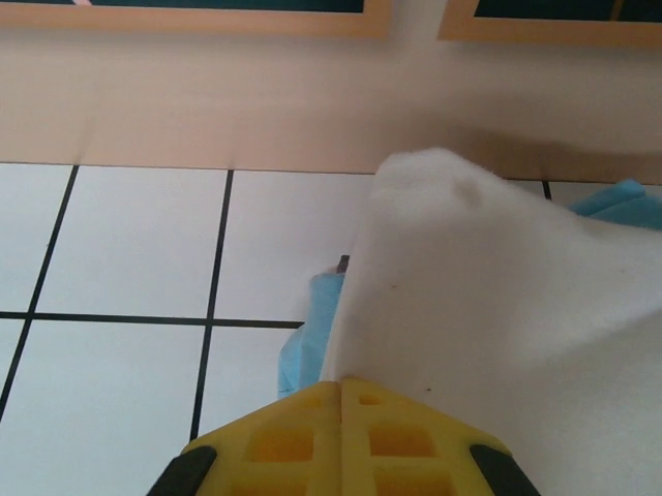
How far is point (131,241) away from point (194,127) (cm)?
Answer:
7.8 cm
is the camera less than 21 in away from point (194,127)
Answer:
yes
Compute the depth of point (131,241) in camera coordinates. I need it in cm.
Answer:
24.1 cm
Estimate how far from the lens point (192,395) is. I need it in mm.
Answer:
210 mm
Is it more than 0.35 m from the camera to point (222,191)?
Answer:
no
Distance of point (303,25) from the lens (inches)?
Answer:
6.3 in
